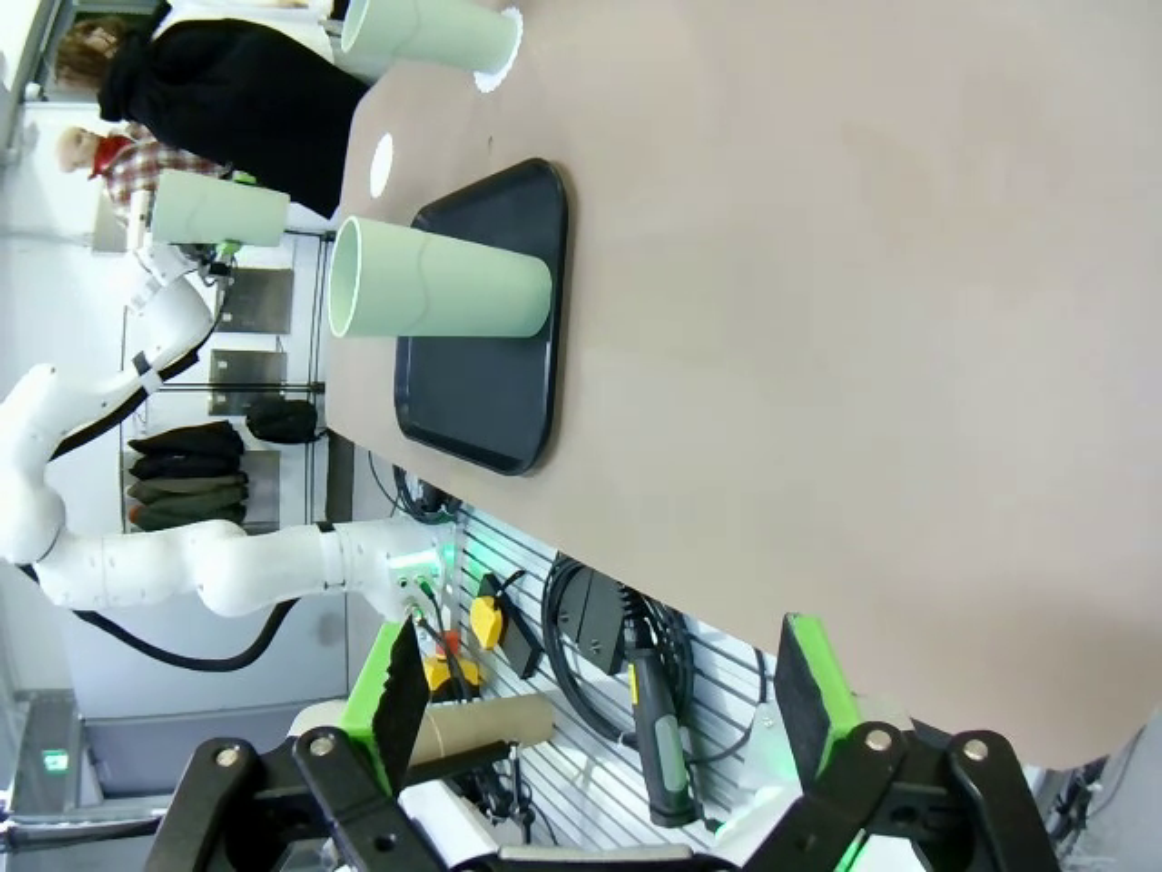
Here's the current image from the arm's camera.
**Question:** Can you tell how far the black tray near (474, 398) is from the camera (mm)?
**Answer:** Looking through the camera, the black tray near (474, 398) is about 614 mm away.

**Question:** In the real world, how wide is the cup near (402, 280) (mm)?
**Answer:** The breadth of the cup near (402, 280) is about 72 mm.

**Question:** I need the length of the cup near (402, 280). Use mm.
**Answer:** The object referred to as the cup near (402, 280) is roughly 173 mm long.

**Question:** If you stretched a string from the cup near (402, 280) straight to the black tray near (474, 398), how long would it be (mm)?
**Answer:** Measured in 3D, the distance from the cup near (402, 280) to the black tray near (474, 398) is 205 mm.

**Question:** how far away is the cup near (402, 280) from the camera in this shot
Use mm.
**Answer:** The z-distance from the camera to the cup near (402, 280) is 421 mm.

